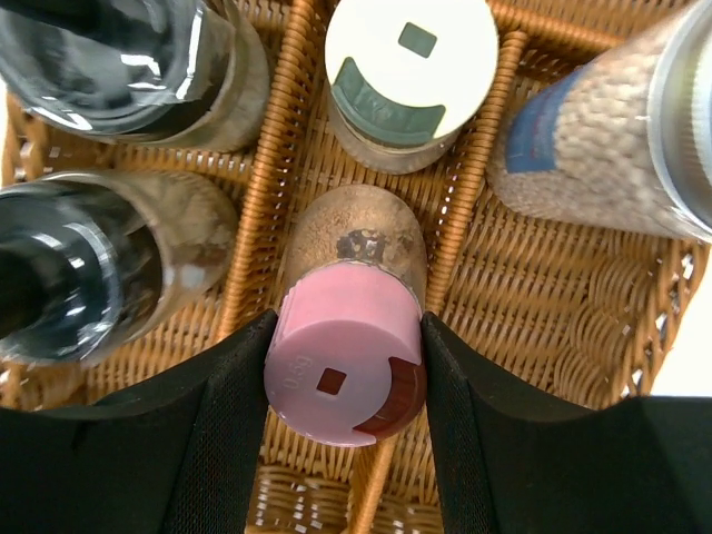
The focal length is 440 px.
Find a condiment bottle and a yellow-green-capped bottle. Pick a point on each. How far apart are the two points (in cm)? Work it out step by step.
Condiment bottle: at (346, 277), depth ≈ 13.0 cm
Yellow-green-capped bottle: at (409, 67), depth ≈ 11.6 cm
Offset across the image ≈ 5.9 cm
Depth offset = 13.0 − 11.6 = 1.4 cm
Total distance = √(offset across the image² + depth offset²) = √(5.9² + 1.4²) = 6.1 cm
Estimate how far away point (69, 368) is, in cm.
23.5
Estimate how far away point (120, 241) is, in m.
0.131
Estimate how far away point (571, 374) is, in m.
0.230
